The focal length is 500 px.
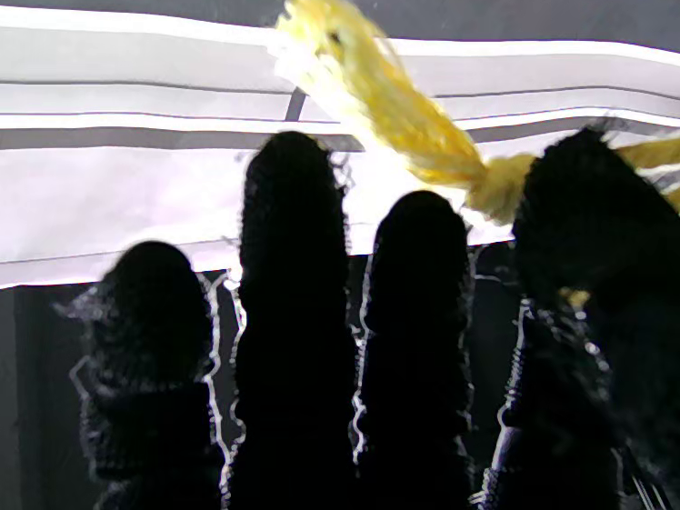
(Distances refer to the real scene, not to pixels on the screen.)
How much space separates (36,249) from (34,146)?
0.130 m

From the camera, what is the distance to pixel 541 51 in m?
0.465

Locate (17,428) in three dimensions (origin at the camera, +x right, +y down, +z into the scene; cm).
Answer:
(-97.1, 52.4, 146.8)

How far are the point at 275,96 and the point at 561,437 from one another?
0.350 meters

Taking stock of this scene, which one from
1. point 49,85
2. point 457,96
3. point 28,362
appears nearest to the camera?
point 49,85

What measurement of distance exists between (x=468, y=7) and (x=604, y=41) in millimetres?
173

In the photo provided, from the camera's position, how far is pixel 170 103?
0.367m

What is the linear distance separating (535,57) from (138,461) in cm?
49.0

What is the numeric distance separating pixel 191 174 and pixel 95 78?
11.8 centimetres

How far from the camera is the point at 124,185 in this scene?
42.3cm

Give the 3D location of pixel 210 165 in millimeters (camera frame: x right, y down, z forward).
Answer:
(-112, -77, 435)

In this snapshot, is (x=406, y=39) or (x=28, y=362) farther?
(x=28, y=362)

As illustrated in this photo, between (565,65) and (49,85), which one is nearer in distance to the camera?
(49,85)

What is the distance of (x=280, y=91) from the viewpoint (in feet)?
1.289

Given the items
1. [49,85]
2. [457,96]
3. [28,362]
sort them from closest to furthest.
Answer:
[49,85] → [457,96] → [28,362]

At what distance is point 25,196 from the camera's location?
1.299 feet

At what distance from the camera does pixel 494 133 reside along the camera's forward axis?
1.786 ft

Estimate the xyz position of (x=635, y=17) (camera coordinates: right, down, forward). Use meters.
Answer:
(0.274, -0.219, 0.466)

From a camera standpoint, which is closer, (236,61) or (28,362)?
(236,61)

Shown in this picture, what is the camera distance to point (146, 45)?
1.064 ft

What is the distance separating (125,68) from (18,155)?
10.8 cm

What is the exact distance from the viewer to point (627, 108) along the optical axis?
0.584 m

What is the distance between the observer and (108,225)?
1.504ft
